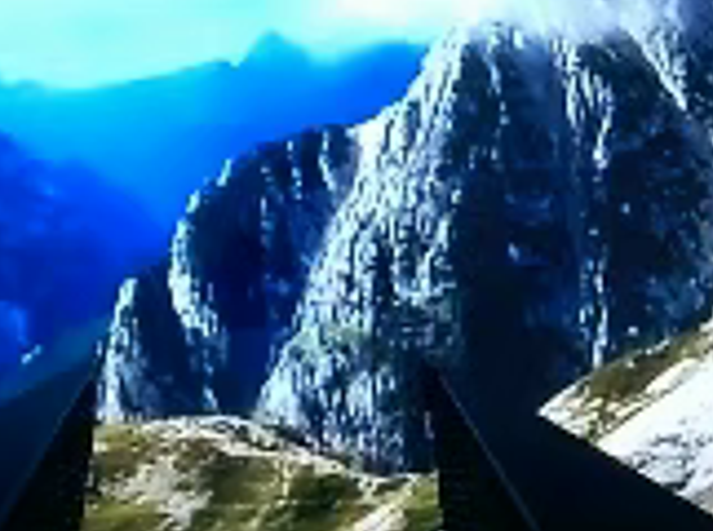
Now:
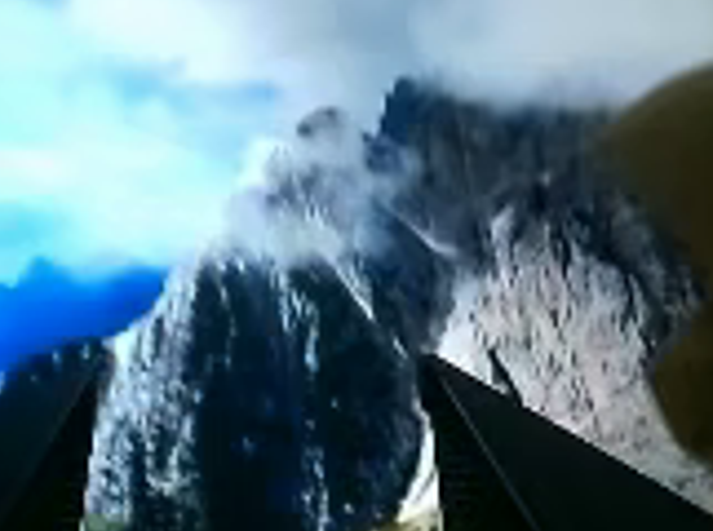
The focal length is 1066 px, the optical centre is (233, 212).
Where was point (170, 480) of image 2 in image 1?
[419, 288]
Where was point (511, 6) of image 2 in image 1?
out of view
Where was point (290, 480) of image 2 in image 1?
[563, 294]
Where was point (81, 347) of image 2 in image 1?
[320, 135]
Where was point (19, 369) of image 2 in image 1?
[248, 160]
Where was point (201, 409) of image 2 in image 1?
[460, 210]
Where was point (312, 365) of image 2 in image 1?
[600, 162]
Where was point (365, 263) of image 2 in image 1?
[680, 38]
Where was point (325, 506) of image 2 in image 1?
[604, 327]
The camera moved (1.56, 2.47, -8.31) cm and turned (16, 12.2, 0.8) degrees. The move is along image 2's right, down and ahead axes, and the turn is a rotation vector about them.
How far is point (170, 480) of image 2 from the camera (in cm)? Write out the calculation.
Match in image 1: (419, 288)
Lens distortion: small
Without the rotation = (419, 288) rotated by (-16, -12.2, -0.8) degrees = (196, 598)
Disparity in y = 598 - 480 = 118 px
Pixels from centre = 598 - 212 = 386 px
Depth = (focal length · move down - pixels from centre · move ahead) / disparity = (1066 · 2.47 - 386 · (-8.31)) / 118 = (2633.02 - (-3207.66)) / 118 = 5840.68 / 118 = 49.5 cm
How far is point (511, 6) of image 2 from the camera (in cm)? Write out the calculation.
Match in image 1: out of view, so can't triangulate
Depth by eye ≈ 57.8 cm
